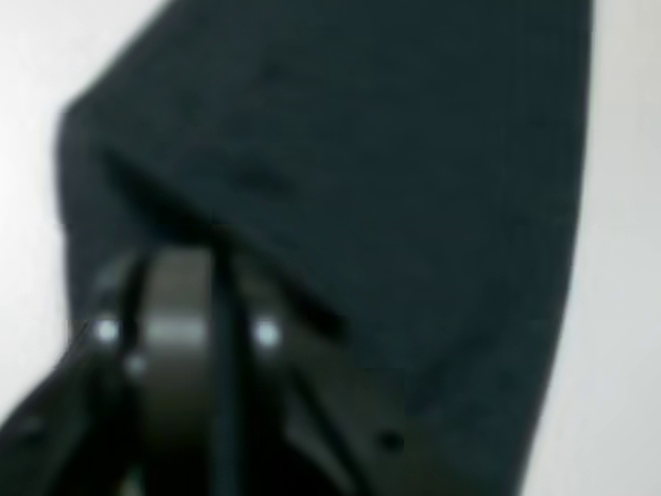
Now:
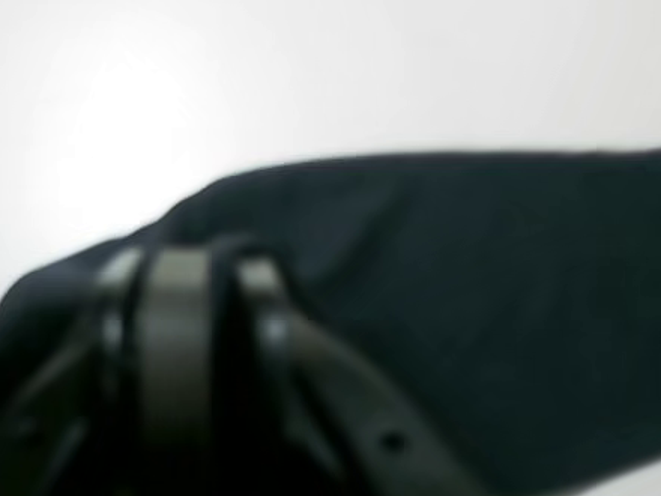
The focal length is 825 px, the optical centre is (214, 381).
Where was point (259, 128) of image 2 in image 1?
out of view
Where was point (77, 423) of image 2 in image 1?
on the gripper
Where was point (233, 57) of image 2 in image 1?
out of view
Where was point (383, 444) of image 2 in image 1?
on the gripper
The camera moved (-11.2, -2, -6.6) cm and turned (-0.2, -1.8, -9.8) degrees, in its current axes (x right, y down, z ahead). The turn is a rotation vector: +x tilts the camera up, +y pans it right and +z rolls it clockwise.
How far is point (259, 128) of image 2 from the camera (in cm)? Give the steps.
Same point in image 1: out of view, so can't triangulate
Depth ≈ 25.4 cm
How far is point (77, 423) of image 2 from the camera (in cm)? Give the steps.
Same point in image 1: it moves with the camera, so can't triangulate
Depth ≈ 9.0 cm
